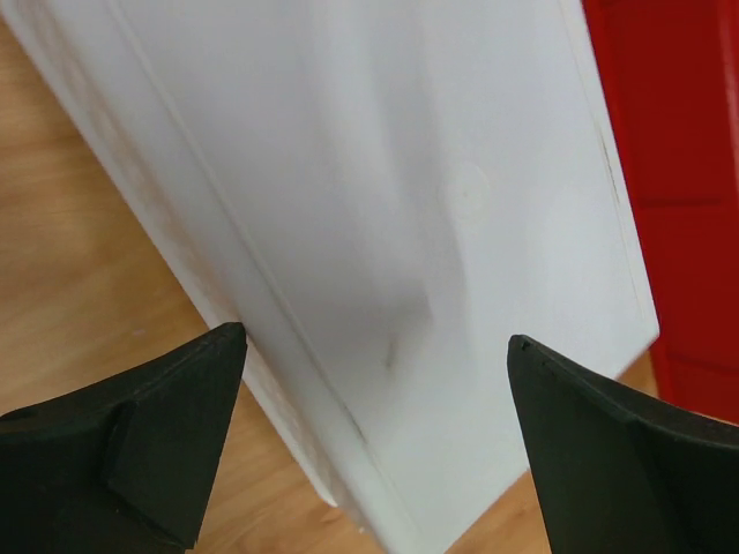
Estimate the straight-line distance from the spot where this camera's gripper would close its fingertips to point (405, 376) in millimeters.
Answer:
28

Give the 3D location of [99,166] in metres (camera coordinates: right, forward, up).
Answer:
(-0.116, 0.187, 0.048)

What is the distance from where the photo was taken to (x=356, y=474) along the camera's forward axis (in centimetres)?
16.2

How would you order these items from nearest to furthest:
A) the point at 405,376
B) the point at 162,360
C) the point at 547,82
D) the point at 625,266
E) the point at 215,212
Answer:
the point at 162,360 → the point at 215,212 → the point at 405,376 → the point at 547,82 → the point at 625,266

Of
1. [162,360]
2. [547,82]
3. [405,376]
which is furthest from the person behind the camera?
[547,82]

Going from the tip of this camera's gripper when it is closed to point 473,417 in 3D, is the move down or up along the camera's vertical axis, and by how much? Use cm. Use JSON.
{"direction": "down", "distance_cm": 3.8}

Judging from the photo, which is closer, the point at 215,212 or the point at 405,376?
the point at 215,212

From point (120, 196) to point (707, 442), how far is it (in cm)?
21.1

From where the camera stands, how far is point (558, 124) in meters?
0.20

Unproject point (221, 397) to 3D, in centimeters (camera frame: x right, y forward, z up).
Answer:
(-4.4, 12.8, -3.3)

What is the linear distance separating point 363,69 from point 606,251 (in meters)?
0.15

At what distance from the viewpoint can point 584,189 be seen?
0.681 ft

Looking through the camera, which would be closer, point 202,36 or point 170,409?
point 170,409

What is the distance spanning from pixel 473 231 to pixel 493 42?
0.242ft

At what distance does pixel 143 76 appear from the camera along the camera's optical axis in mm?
120

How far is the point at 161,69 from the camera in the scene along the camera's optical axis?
4.81 inches

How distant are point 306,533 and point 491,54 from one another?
261 millimetres

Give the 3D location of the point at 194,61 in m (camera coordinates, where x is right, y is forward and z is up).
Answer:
(-0.051, 0.126, 0.062)

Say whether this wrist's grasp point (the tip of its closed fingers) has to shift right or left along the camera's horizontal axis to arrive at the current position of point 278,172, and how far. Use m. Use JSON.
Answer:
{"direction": "left", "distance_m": 0.030}

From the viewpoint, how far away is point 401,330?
0.17m

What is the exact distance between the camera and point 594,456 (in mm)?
89

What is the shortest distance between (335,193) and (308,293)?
0.03 m

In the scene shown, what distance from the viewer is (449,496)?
185 mm

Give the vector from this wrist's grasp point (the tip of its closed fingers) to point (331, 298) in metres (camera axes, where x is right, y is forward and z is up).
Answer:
(-0.014, 0.003, 0.013)

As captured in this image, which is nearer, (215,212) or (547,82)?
(215,212)

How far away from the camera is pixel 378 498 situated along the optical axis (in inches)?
6.62

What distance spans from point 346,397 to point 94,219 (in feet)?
0.43
